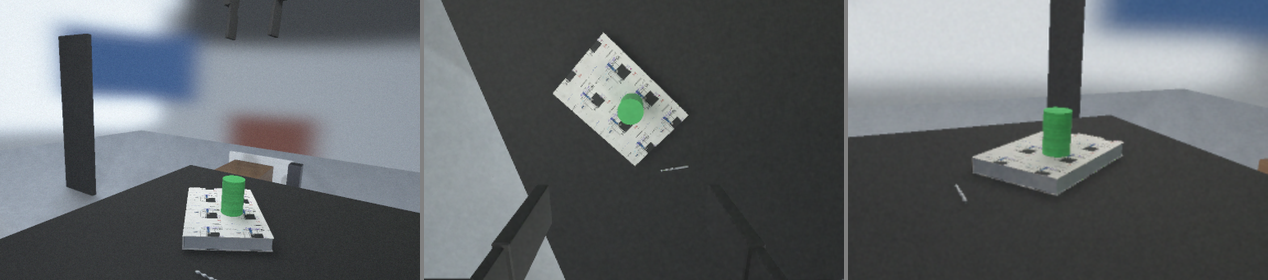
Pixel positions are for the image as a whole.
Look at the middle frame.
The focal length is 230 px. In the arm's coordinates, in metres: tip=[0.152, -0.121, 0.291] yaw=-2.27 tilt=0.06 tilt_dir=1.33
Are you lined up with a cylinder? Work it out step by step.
Cylinder: pixel (630, 109)
Spot straight below the gripper: (635, 107)
Error right in the picture ≈ -0.008 m
Error up in the picture ≈ -0.003 m
Picture right, in the arm's axes = (cos(yaw), sin(yaw)) = (cos(-2.27), sin(-2.27)) = (-0.644, -0.765)
Picture up, in the arm's axes = (-sin(yaw), cos(yaw)) = (0.765, -0.644)
Move = error right · picture right + error up · picture up = -0.008 · (-0.644, -0.765) + (-0.003) · (0.765, -0.644) = (0.003, 0.008) m
Goal = tip + move = (0.152, -0.121) + (0.003, 0.008) = (0.155, -0.113) m
Distance to move = √(0.003² + 0.008²) = 0.009 m
Lined up (within 0.02 m)? 0.009 < 0.02, so yes
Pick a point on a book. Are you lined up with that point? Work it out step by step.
Book: pixel (605, 92)
Spot straight below the gripper: (635, 107)
Error right in the picture ≈ -0.056 m
Error up in the picture ≈ 0.015 m
Picture right, in the arm's axes = (cos(yaw), sin(yaw)) = (cos(-2.27), sin(-2.27)) = (-0.644, -0.765)
Picture up, in the arm's axes = (-sin(yaw), cos(yaw)) = (0.765, -0.644)
Move = error right · picture right + error up · picture up = -0.056 · (-0.644, -0.765) + 0.015 · (0.765, -0.644) = (0.048, 0.033) m
Goal = tip + move = (0.152, -0.121) + (0.048, 0.033) = (0.200, -0.088) m
Distance to move = √(0.048² + 0.033²) = 0.058 m
Lined up (within 0.02 m)? 0.058 ≥ 0.02, so no
